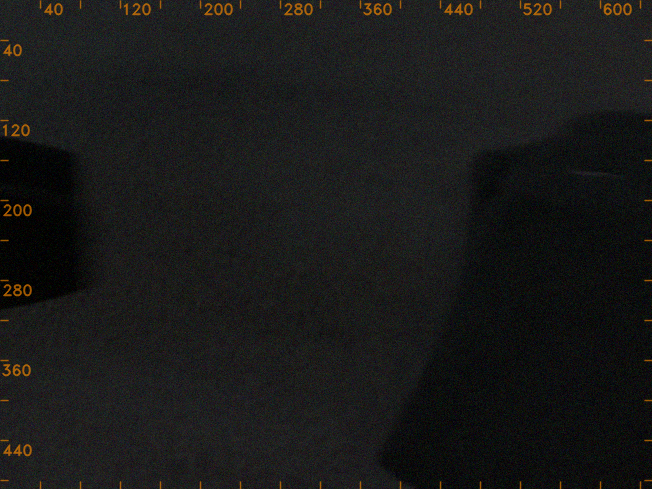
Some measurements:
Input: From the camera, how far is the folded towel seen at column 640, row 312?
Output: 15.4 inches.
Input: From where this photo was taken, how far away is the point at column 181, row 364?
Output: 18.0 inches.
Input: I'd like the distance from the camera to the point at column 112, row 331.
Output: 18.8 inches.
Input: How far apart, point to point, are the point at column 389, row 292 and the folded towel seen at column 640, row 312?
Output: 3.7 inches.
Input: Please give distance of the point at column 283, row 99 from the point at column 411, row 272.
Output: 4.2 inches.
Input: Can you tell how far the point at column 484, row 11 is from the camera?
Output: 18.1 inches.
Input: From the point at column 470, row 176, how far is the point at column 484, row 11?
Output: 2.9 inches.
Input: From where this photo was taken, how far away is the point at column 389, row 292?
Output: 17.0 inches.
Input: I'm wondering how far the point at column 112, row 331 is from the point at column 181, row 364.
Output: 1.6 inches.
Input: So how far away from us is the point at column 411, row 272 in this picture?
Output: 17.0 inches.
